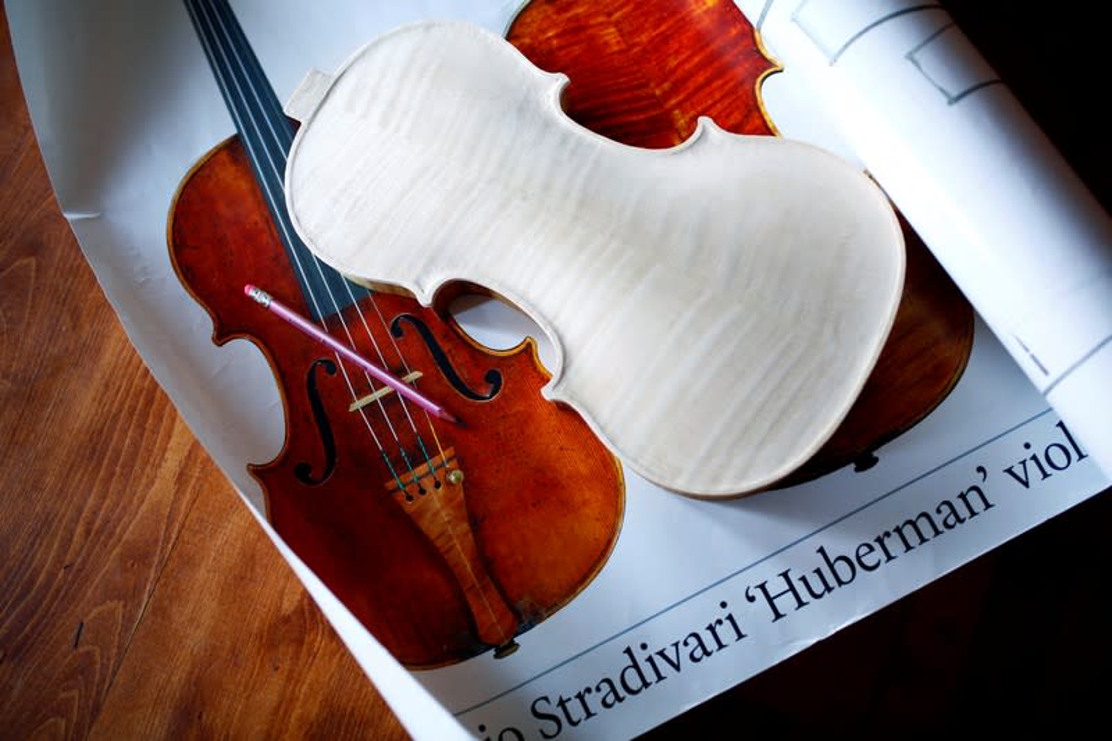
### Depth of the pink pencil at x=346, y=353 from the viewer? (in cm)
57.1cm

